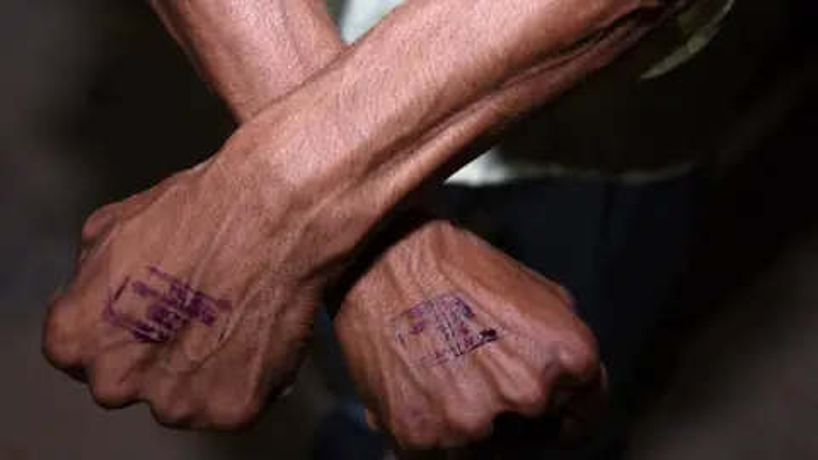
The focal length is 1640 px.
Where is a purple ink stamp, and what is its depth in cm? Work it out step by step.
Pixel: (162, 307)
Endpoints: (106, 305), (229, 309)
Apparent span = sqrt((229 - 106)**2 + (309 - 305)**2) = 123 px
Actual span ~ 4.2 cm
Depth = focal length * actual span / apparent span = 1640 * 4.2 / 123 = 56.0 cm
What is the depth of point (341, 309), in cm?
57.9
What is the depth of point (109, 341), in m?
0.57
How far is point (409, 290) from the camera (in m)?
0.57
